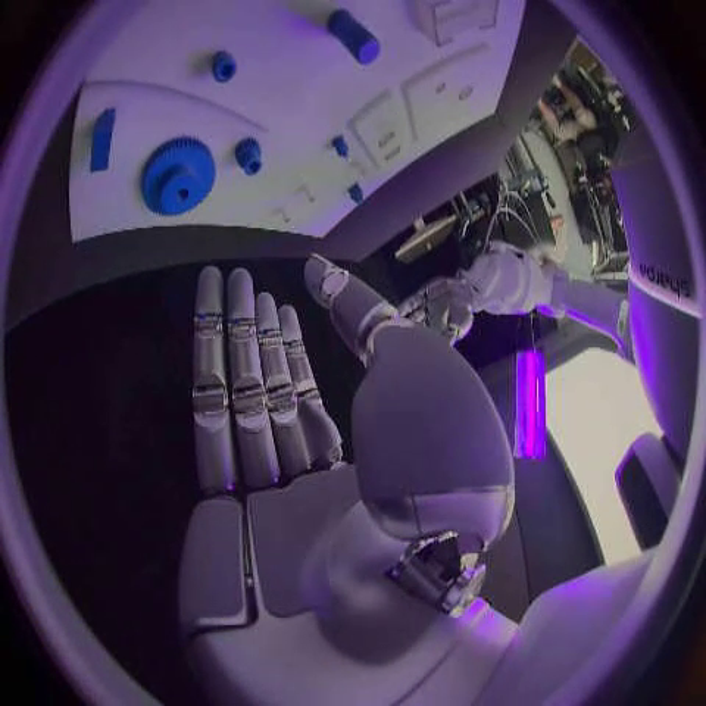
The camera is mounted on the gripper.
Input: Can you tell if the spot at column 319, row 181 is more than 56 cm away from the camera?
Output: No
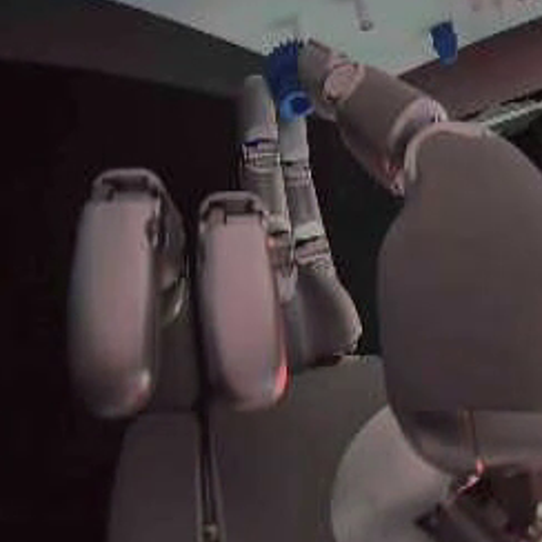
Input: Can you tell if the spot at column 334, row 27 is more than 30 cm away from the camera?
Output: No
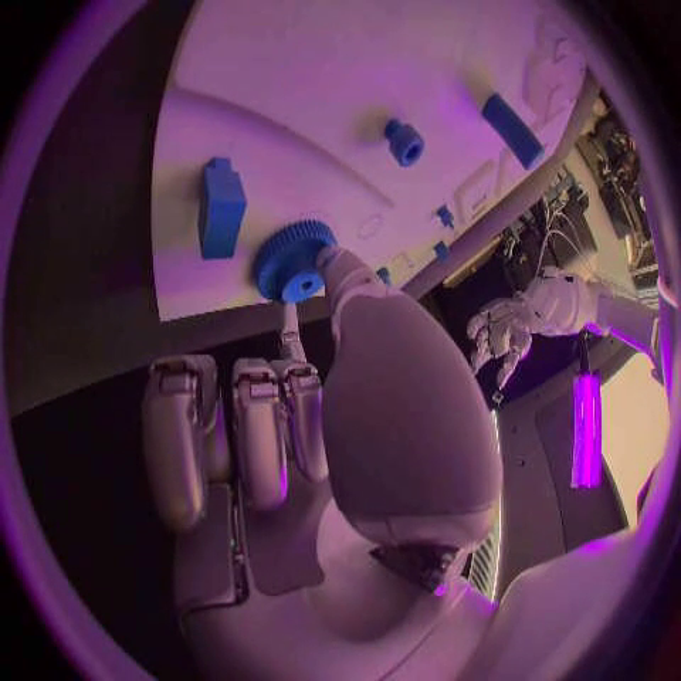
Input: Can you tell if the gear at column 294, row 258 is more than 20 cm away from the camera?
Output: No
